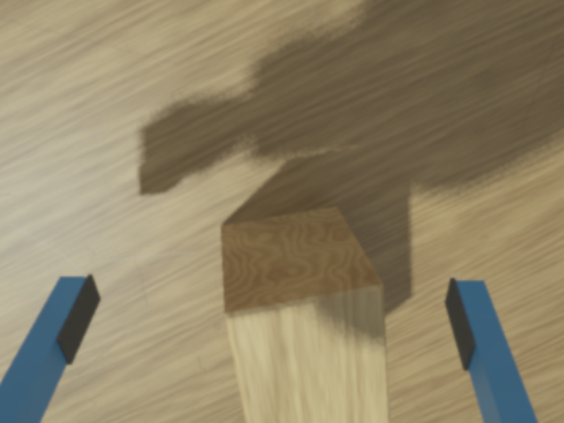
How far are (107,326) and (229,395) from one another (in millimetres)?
54

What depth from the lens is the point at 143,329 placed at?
0.179m

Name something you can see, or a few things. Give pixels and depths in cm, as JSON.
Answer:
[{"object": "block", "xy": [306, 334], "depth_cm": 12.6}]

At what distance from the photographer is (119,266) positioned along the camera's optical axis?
168mm

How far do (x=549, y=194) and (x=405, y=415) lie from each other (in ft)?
0.351

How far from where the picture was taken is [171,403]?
0.193 metres

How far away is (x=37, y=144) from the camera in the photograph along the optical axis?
0.489 ft

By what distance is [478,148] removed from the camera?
16.8 centimetres

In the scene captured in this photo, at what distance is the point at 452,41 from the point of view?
0.501 feet

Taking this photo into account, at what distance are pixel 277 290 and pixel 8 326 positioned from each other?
0.102 m

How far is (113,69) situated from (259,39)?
42 mm

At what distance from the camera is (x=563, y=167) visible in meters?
0.176

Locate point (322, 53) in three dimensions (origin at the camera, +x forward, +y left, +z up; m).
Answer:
(0.149, -0.012, 0.047)

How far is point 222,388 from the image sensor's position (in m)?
0.194

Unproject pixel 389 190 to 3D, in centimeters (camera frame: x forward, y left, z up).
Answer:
(17.0, -3.7, 0.7)
